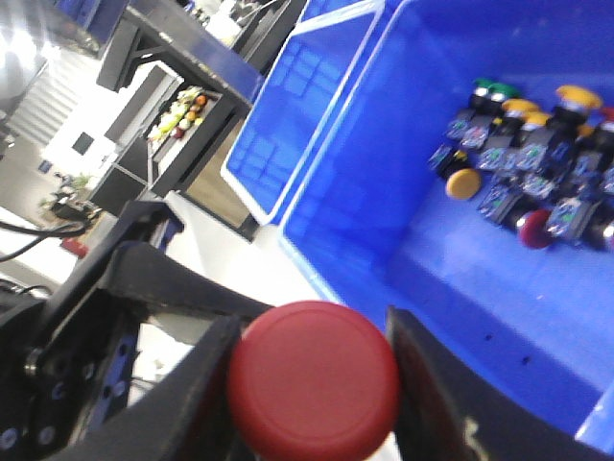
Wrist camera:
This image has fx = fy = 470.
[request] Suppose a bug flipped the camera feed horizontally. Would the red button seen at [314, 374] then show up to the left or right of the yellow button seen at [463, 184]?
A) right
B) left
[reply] A) right
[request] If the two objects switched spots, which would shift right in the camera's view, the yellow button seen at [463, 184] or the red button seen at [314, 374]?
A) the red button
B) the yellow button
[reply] A) the red button
